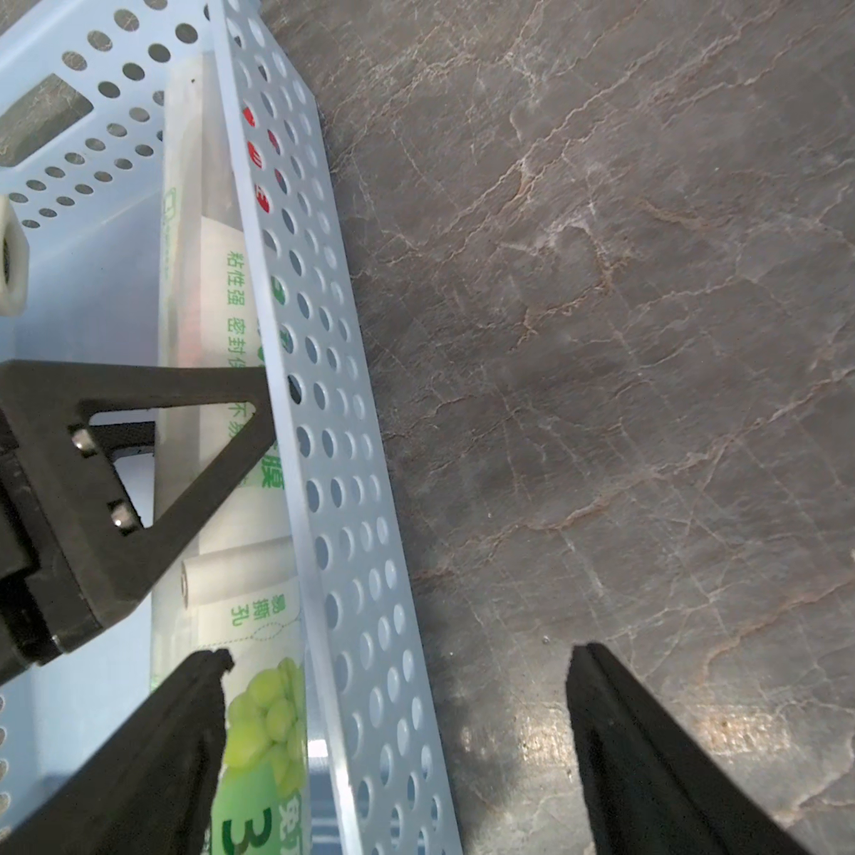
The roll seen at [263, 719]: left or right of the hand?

Left, I think.

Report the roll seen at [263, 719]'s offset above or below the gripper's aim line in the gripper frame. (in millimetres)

You need 53 mm down.

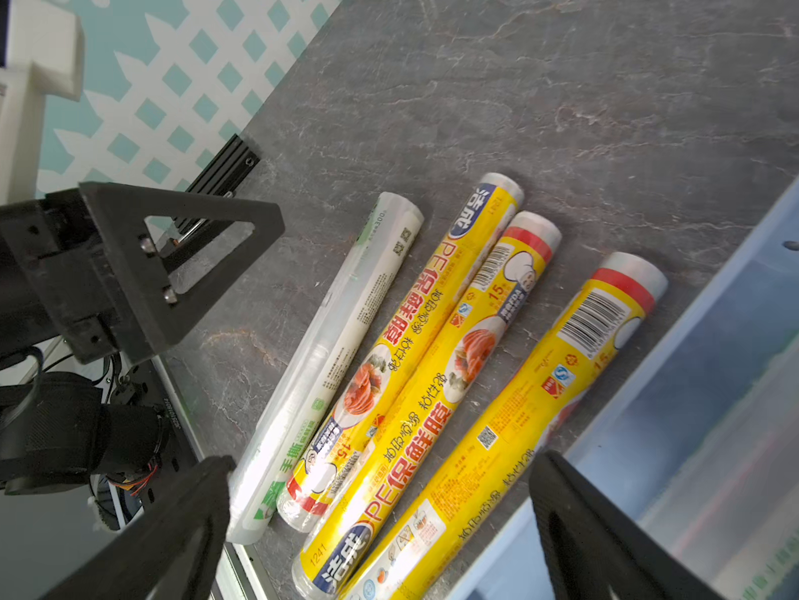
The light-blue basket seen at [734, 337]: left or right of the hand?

Right, I think.

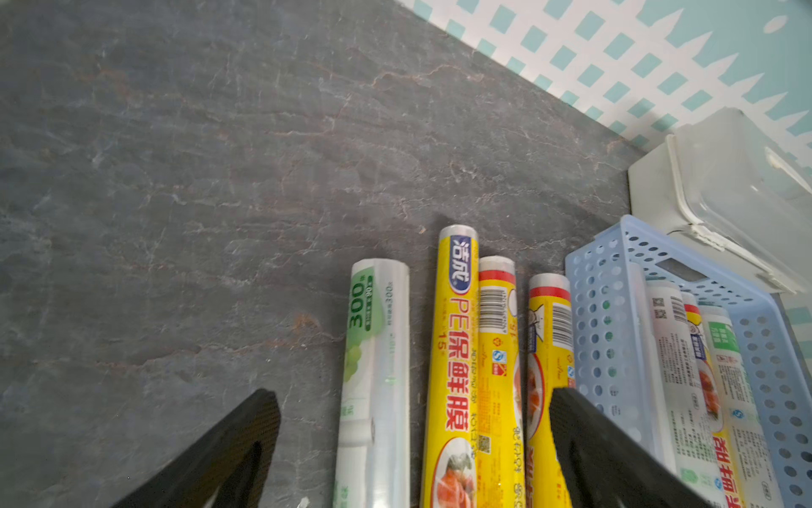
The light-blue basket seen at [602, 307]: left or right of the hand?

Right, I think.

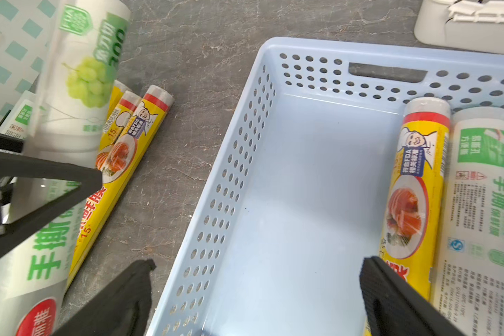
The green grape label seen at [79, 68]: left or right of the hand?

Left, I think.

